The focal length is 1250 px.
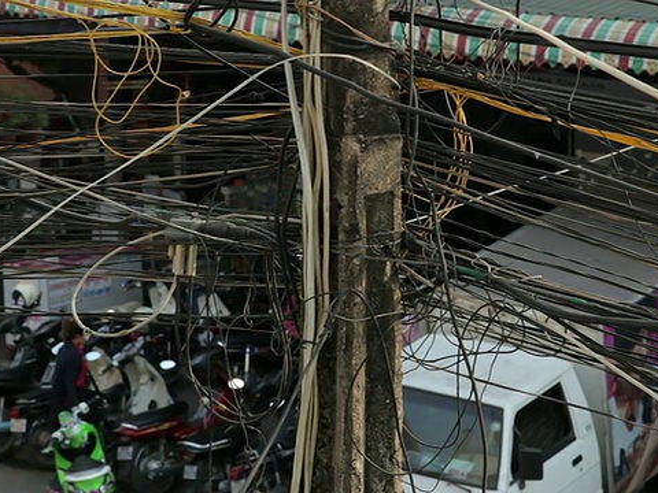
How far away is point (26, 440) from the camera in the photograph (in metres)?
10.4

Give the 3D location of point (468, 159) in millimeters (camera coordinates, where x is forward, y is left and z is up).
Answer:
(4162, -464, 290)

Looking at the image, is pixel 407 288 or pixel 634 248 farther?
pixel 634 248

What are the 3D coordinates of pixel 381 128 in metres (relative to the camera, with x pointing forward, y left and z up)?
(3.59, -0.15, 0.34)

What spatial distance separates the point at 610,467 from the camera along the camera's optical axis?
27.3 ft

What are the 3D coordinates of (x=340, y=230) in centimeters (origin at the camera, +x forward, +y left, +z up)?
(360, -3, 5)

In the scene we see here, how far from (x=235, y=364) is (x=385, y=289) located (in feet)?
21.7

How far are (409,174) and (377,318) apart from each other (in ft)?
1.41

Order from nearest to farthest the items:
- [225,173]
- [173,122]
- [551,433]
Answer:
[225,173], [173,122], [551,433]

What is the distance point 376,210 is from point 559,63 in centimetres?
575

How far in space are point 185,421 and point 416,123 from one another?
6538 mm

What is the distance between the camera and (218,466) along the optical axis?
931 centimetres

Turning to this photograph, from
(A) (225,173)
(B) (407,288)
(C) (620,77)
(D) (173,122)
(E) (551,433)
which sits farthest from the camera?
(E) (551,433)

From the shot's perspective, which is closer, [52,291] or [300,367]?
[300,367]

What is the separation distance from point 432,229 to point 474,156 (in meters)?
0.57

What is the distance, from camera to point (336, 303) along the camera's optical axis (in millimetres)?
3574

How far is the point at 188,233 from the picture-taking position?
3860 mm

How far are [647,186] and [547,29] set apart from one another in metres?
4.27

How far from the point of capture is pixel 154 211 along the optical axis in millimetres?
4758

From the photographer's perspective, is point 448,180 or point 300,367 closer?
point 300,367

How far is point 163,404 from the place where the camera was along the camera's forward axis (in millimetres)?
10320

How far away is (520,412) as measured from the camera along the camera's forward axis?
778cm

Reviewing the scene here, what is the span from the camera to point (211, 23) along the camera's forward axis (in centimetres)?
396
